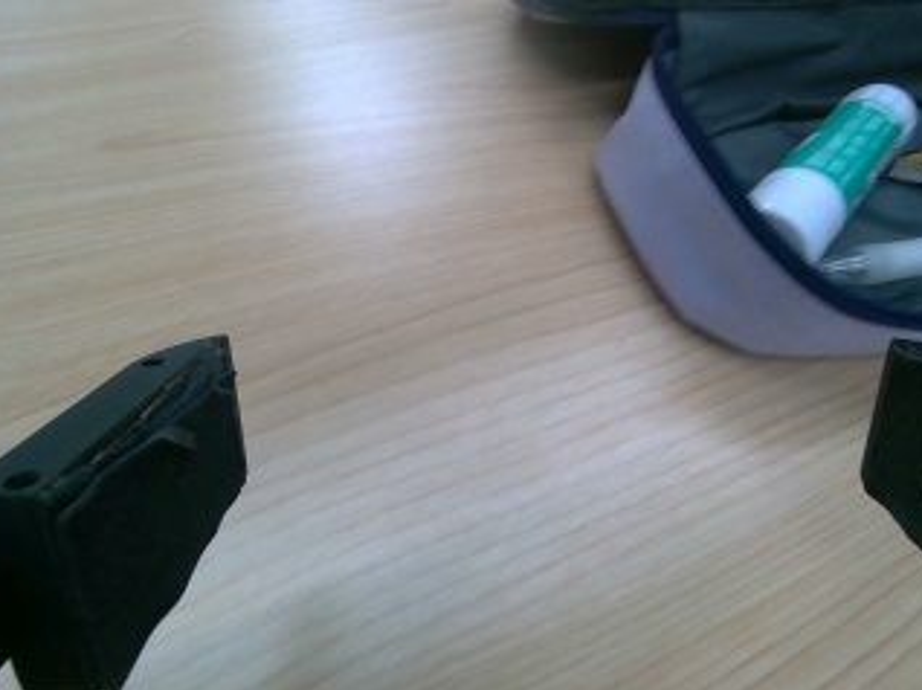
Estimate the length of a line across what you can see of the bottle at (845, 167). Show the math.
Actual size ≈ 2.4 cm
Opposite edges: (812, 133), (867, 189)
Size in the image = √((867 − 812)² + (189 − 133)²) = 78 px
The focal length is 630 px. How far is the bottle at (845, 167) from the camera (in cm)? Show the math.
Distance = focal length × actual size ÷ size in the image = 630 × 2.4 ÷ 78 = 19.4 cm
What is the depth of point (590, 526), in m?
0.144
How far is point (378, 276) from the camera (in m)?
0.179
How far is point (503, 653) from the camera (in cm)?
12.7
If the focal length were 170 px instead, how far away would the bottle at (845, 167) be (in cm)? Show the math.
Distance = focal length × actual size ÷ size in the image = 170 × 2.4 ÷ 78 = 5.2 cm
